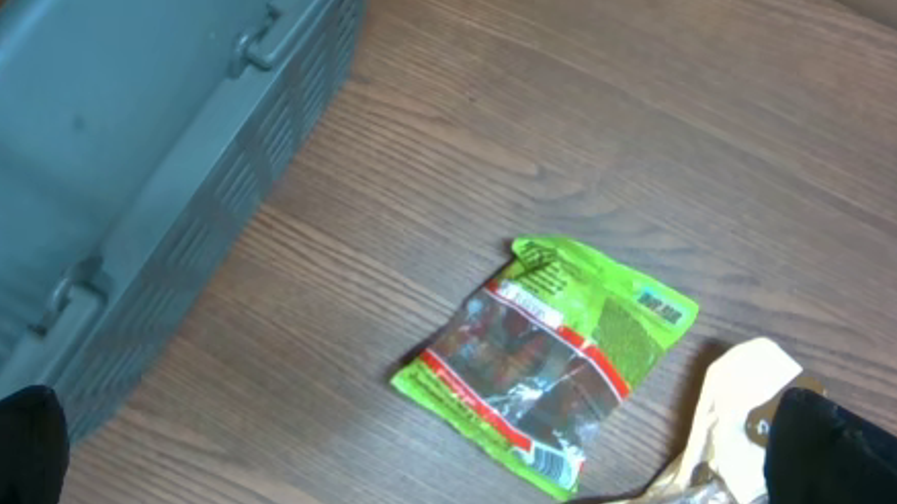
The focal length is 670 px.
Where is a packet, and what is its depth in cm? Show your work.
Position in the image: (564, 330)
Edge pixels: (478, 442), (607, 257)
Apparent span = √((607 − 478)² + (442 − 257)²) = 226 px
Physical span ≈ 15.7 cm
Distance from the camera = focal length × physical span / apparent span = 670 × 15.7 / 226 = 46.5 cm
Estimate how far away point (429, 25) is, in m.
0.54
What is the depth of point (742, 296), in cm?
49.8
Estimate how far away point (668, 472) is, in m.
0.46
